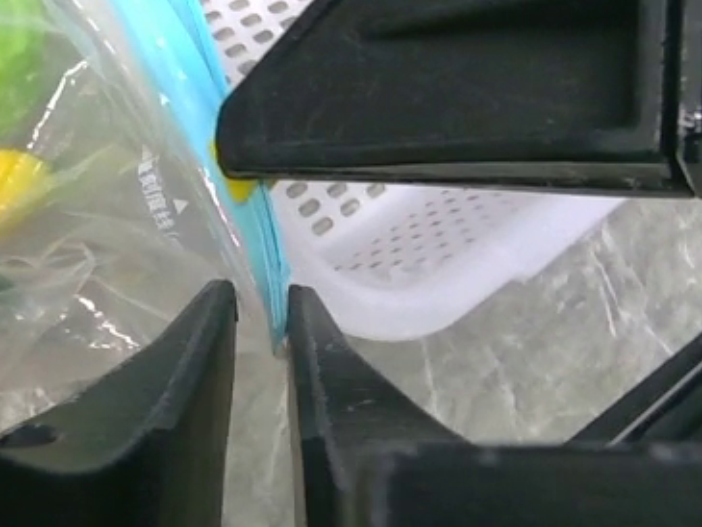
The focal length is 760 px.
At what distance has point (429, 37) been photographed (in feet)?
0.39

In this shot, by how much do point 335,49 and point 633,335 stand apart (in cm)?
28.5

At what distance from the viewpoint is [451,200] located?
0.981 feet

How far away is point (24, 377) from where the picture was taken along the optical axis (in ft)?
0.84

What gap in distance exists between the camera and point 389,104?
0.12 m

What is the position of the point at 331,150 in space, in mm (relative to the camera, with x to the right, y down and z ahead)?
(-3, -19, 125)

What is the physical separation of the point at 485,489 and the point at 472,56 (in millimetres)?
91

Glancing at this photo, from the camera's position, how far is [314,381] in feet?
0.31

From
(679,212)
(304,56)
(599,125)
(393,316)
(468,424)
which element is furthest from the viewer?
(679,212)

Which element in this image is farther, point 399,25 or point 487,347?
point 487,347

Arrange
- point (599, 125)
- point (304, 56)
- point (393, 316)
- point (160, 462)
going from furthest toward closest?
point (393, 316)
point (304, 56)
point (599, 125)
point (160, 462)

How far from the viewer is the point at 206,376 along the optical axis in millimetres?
102

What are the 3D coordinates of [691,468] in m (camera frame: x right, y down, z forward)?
(0.015, 0.009, 0.035)

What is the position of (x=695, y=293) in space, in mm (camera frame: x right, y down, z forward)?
(170, 14, 388)

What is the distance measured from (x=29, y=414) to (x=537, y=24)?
224 millimetres

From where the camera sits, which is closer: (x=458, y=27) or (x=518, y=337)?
(x=458, y=27)

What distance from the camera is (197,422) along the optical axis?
9.3 centimetres

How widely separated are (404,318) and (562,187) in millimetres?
84

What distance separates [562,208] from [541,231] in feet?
0.04

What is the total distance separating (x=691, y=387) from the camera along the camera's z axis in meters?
0.36

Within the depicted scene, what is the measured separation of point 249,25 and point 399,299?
0.18 m

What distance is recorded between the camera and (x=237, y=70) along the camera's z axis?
32.1 centimetres

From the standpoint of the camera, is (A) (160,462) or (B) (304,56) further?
(B) (304,56)
